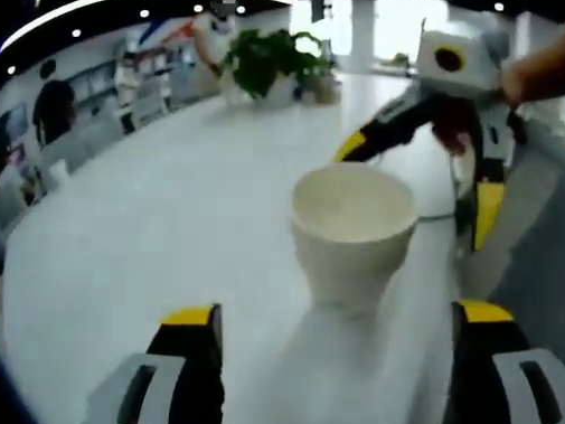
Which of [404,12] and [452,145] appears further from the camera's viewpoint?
[404,12]

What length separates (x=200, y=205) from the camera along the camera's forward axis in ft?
1.168

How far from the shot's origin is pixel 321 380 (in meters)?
0.146

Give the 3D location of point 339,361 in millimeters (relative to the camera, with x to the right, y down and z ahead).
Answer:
(38, 118, 155)

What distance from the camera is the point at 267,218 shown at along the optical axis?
0.309 metres

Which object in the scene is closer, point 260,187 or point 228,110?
point 260,187

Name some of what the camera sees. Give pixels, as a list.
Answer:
- paper cup (352, 232)

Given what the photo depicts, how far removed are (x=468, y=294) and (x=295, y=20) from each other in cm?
605.9

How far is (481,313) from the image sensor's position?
71 mm

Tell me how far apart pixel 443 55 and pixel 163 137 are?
0.832 m

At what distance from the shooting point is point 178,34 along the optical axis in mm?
3771

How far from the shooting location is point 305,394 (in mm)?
139

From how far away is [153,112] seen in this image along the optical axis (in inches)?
101.53

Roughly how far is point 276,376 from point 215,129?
0.683 metres

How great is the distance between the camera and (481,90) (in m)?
0.124

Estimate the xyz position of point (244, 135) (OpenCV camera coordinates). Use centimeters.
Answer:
(-10.3, -19.2, 58.4)

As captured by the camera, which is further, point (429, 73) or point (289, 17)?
point (289, 17)

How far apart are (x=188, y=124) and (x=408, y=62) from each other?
3828 millimetres
